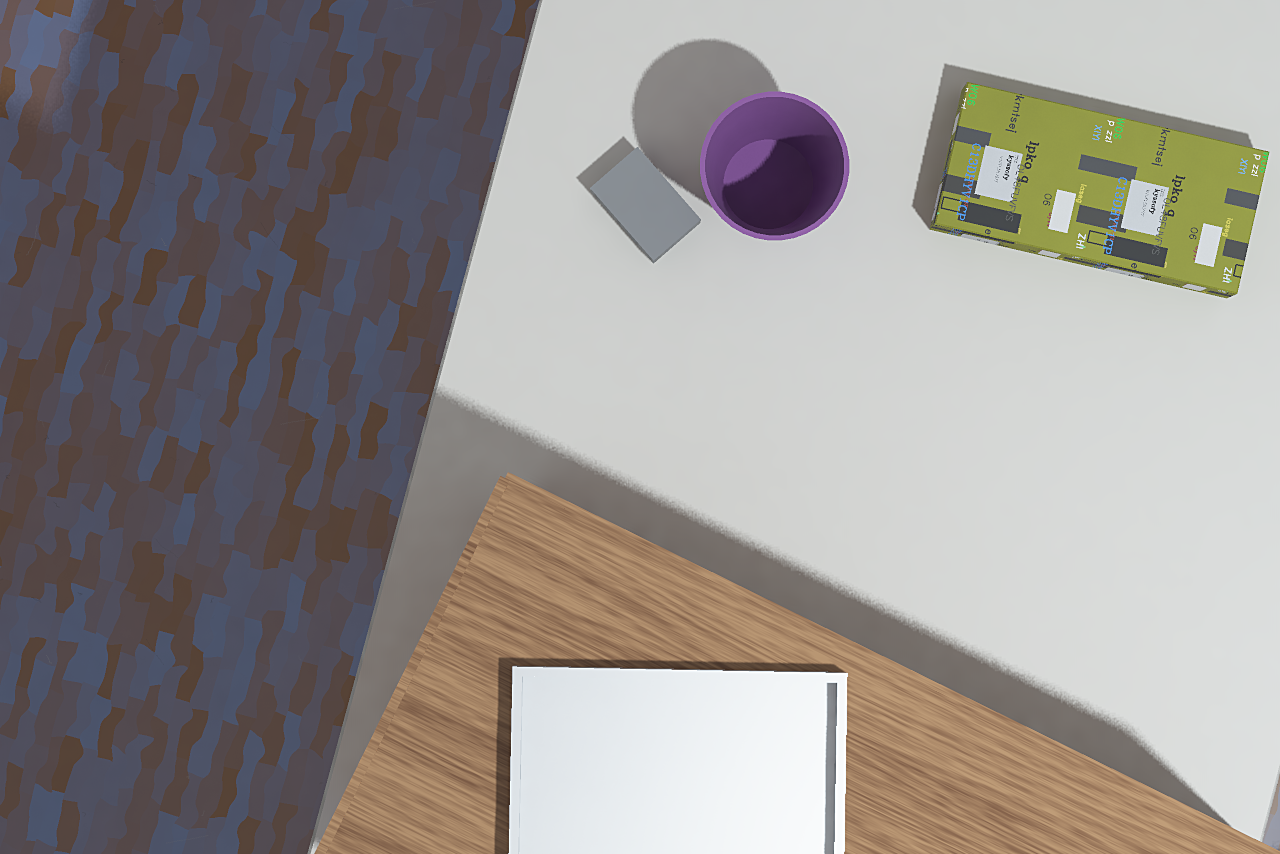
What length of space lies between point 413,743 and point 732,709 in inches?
6.45

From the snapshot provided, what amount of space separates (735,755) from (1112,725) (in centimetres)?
39.0

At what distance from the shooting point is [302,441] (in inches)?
112.54

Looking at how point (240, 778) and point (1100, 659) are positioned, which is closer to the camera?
point (1100, 659)

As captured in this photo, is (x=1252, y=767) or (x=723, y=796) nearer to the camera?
(x=723, y=796)

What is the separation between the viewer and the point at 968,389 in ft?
6.680

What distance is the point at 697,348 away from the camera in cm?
203.7

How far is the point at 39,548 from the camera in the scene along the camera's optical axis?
285.5 cm

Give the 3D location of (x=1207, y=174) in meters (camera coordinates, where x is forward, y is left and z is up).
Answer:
(2.002, -0.337, 0.150)

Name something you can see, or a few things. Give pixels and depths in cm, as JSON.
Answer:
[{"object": "block", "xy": [645, 205], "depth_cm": 201.8}, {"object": "cup", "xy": [774, 166], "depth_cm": 203.7}]

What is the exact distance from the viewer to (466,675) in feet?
5.651

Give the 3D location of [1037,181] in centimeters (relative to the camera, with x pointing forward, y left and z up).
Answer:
(200.2, -23.6, 14.6)

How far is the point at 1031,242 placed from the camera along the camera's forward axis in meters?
2.001

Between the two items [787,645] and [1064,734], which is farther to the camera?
[1064,734]

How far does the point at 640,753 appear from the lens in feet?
5.636

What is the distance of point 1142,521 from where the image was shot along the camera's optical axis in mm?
2033

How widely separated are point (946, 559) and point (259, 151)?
102.7 cm

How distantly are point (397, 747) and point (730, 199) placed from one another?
0.471m
